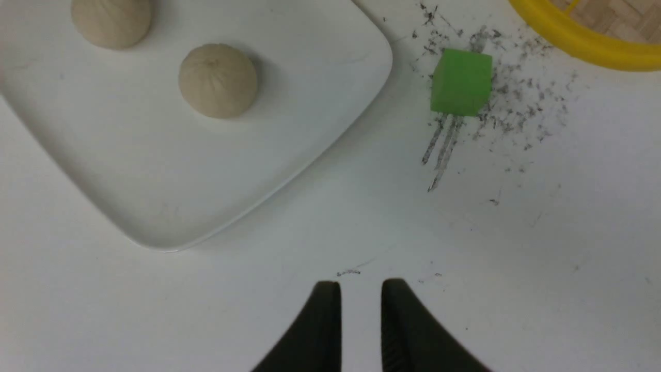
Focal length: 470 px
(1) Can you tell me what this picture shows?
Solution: A white tray holding two round beige dumpling-like objects sits on a white surface near a green block, scattered dark specks and part of a yellow-rimmed item, with dark gripper fingers at the bottom edge.
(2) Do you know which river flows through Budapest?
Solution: The Danube flows through Budapest.
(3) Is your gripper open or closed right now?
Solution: Partly open
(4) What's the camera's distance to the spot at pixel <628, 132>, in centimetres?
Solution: 37.1
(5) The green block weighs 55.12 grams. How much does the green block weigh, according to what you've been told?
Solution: 55.12 grams
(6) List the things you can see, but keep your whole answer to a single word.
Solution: Tray
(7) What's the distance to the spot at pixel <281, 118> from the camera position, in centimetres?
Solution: 34.6
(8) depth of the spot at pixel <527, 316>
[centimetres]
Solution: 32.4
